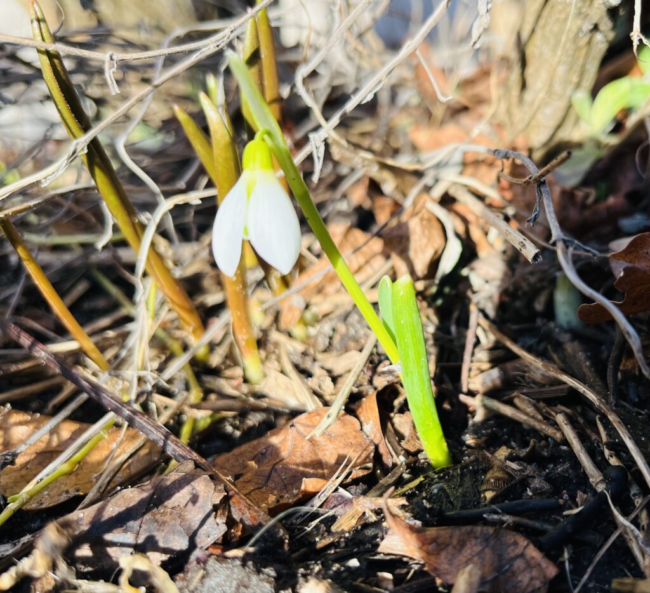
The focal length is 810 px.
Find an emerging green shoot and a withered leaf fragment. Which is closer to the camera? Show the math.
Emerging green shoot: at (238, 267), depth ≈ 17.5 cm
Withered leaf fragment: at (151, 521), depth ≈ 15.1 cm
Comparison: 15.1 < 17.5
Answer: withered leaf fragment
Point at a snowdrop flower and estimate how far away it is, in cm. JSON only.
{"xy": [256, 215], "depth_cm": 13.5}
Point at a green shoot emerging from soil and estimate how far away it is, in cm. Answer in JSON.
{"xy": [414, 363], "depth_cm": 14.7}
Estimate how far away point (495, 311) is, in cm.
20.1
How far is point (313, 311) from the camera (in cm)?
20.7
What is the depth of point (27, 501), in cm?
16.4
